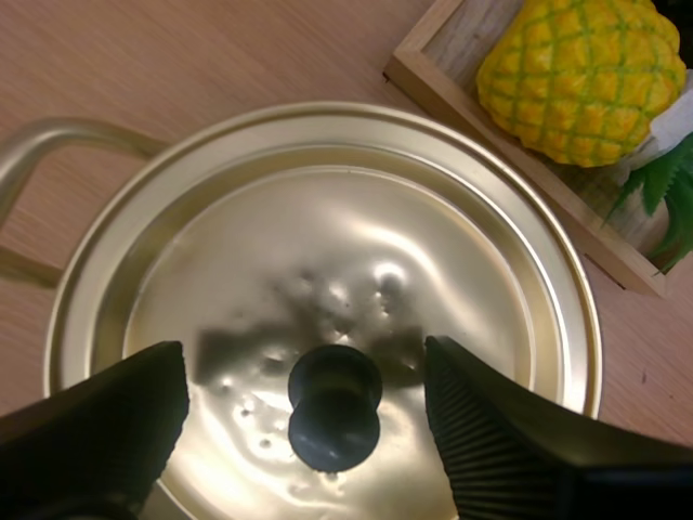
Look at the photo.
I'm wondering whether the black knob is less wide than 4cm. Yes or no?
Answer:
yes
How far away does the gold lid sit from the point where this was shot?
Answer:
13.0cm
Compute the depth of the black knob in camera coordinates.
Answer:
10.0cm
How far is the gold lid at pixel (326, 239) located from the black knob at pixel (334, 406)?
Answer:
5.1cm
